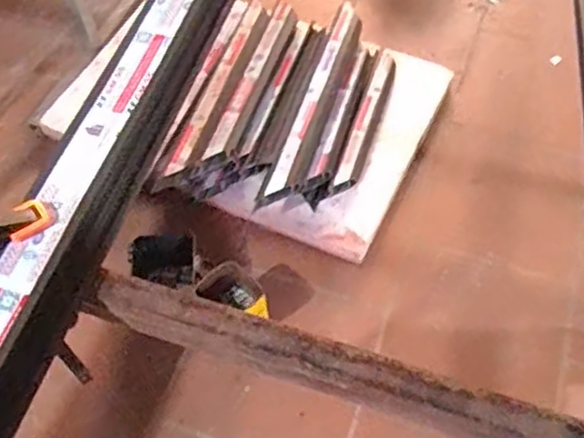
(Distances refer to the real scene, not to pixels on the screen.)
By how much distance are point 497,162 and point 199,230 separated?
0.779 meters

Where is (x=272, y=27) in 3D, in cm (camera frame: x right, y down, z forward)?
(-5.0, -50.3, 178.6)

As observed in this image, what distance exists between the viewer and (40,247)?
2.091 feet

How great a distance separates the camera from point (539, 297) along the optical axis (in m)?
1.519

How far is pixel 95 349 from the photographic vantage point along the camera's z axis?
4.626 feet

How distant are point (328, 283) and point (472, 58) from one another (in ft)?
2.756

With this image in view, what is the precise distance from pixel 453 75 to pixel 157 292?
4.778 ft

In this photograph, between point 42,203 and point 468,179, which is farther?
point 468,179

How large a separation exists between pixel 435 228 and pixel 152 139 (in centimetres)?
102.8

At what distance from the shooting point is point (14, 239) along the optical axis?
24.99 inches

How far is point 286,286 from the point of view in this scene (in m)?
1.607

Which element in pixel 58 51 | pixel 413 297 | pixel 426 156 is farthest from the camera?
pixel 58 51

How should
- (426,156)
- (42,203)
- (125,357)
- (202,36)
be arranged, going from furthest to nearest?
(426,156) > (125,357) > (202,36) > (42,203)

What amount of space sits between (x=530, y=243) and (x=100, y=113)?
3.804 feet

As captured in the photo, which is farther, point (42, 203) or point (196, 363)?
point (196, 363)

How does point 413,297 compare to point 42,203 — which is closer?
point 42,203

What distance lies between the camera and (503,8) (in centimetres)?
205.4

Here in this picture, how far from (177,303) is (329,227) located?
3.305 feet

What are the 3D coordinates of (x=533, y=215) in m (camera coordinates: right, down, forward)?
(0.583, -0.008, 1.611)

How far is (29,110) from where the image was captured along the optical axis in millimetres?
1890

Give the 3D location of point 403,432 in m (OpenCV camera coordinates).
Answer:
(0.226, 0.432, 1.363)

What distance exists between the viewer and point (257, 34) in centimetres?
182.8

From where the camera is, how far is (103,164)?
68.8 cm
